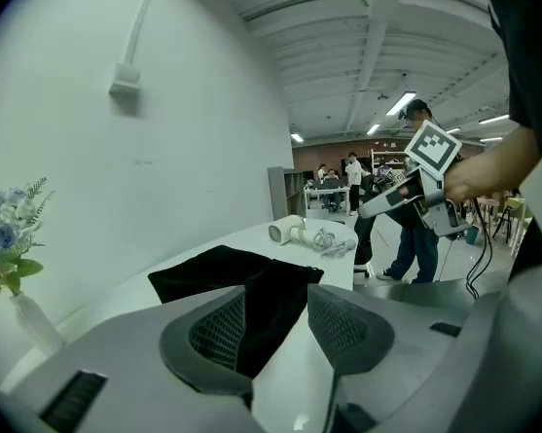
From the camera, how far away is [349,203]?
3809mm

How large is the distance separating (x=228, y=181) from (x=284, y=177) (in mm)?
648

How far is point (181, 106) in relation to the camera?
18.26 inches

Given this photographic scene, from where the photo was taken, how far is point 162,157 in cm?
42.8

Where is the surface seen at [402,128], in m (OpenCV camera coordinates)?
(4.291, -2.885, 3.375)

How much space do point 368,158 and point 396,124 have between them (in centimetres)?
162.6

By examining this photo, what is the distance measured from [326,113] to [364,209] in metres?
4.41

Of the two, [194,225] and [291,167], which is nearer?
[194,225]

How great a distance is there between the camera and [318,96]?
260.9cm

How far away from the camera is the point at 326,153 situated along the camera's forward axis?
434.7 cm

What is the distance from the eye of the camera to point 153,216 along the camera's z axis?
40.6cm

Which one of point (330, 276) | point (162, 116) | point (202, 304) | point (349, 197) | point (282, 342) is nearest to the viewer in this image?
point (202, 304)

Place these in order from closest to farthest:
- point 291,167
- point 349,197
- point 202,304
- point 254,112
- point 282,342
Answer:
point 202,304 < point 282,342 < point 254,112 < point 291,167 < point 349,197

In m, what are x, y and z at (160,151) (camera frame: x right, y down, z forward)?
(-0.383, -0.223, 0.415)

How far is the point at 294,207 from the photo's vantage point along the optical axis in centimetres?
174.5

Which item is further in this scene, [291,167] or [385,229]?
[385,229]

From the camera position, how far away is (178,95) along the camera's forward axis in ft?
1.44

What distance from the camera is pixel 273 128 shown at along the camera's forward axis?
1.41 metres

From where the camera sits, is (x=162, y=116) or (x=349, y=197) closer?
(x=162, y=116)

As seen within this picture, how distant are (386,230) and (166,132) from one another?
3543 mm

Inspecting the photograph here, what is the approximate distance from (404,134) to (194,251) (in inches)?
247.86

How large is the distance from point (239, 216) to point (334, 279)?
68.0 cm

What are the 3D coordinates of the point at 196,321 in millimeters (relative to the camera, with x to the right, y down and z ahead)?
(-32, 45, 51)
